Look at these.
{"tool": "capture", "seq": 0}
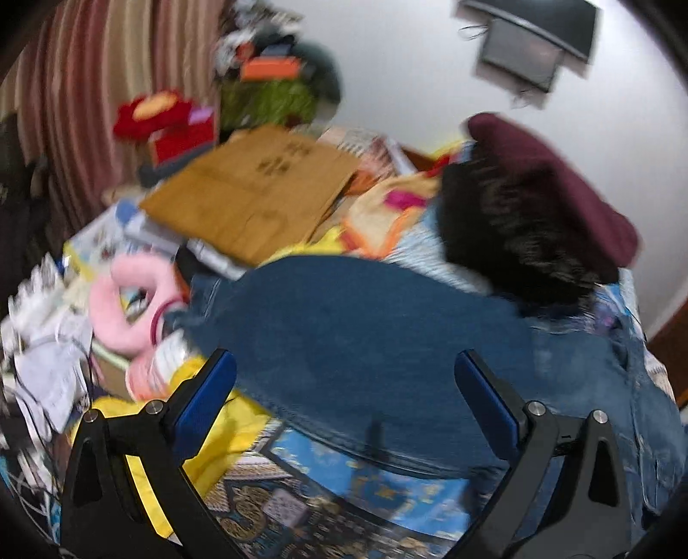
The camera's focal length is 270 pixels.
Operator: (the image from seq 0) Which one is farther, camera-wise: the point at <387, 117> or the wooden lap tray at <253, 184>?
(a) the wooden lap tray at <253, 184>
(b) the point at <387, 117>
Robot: b
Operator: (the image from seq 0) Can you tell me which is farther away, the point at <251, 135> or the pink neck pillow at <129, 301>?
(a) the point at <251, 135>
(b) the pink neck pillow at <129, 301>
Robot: a
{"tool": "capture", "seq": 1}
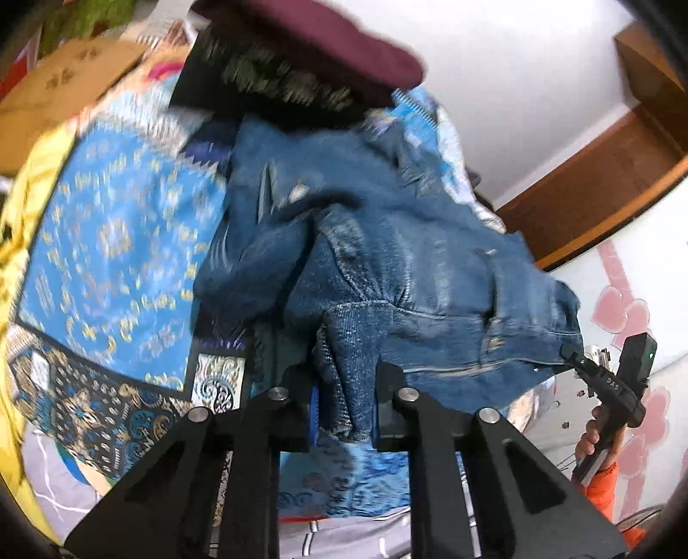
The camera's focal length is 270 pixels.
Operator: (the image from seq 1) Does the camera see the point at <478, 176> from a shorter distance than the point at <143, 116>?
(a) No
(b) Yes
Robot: a
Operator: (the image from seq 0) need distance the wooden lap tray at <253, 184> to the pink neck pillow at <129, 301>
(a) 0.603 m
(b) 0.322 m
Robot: b
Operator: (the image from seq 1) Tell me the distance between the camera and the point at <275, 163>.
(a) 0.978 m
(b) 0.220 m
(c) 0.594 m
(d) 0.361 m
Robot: b
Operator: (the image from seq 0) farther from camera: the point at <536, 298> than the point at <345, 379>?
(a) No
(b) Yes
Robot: b
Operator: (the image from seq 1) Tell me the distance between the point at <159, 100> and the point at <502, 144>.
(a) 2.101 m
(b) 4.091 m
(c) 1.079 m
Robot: a
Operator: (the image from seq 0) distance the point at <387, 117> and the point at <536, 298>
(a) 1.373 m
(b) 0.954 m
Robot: a
